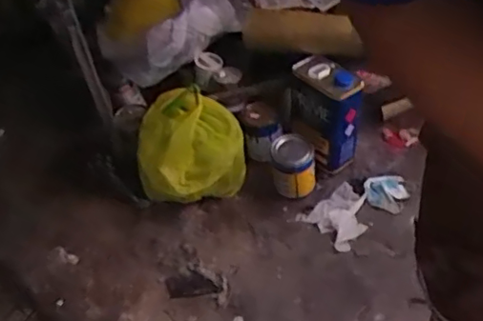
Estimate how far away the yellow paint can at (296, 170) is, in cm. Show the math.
Edge pixels: (293, 133), (293, 198)
Real size: about 16.2 cm
Apparent size = 198 - 133 = 65 px
Focal length: about 600 px
Distance from the camera = focal length * real size / apparent size = 600 * 16.2 / 65 = 149.5 cm
